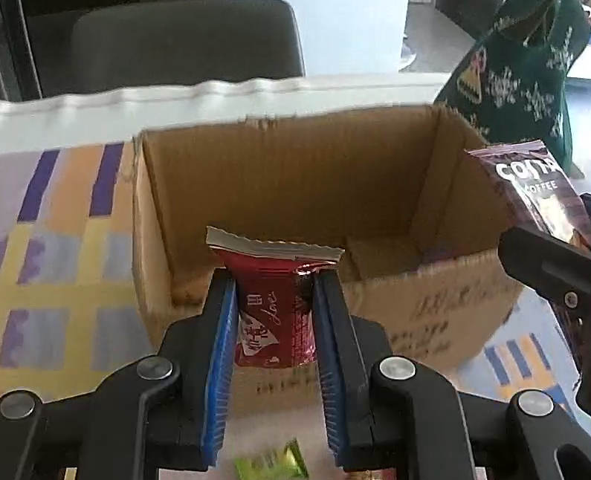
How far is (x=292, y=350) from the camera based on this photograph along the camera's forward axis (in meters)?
0.124

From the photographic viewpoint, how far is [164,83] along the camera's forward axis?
2.133ft

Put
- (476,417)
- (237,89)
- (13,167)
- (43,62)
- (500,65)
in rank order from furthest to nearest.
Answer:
(43,62), (237,89), (13,167), (500,65), (476,417)

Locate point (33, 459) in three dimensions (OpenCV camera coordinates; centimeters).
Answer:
(-3.9, 3.6, 5.7)

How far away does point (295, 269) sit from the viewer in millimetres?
119

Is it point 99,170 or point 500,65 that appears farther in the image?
point 99,170

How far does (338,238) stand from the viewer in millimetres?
404

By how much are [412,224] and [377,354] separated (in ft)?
1.114

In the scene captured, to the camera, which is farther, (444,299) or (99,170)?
(99,170)

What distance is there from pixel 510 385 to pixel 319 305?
0.974 feet

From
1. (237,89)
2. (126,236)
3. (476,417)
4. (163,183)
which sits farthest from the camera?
(237,89)

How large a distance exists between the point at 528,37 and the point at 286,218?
293 mm

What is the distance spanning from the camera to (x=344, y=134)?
1.053 feet

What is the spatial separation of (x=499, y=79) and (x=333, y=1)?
1.088 meters

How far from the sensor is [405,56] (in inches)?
73.15

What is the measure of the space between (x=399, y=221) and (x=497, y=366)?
158 mm

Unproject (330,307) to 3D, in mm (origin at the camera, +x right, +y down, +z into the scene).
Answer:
(8, 15, 102)

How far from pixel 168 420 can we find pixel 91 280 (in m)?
0.351

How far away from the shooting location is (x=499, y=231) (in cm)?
29.4

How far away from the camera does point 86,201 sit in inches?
17.87

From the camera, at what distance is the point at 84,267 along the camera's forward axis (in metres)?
0.394

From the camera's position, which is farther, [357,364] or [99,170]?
[99,170]

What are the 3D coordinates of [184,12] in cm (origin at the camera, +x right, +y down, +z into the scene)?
(-17.0, -34.5, 62.1)
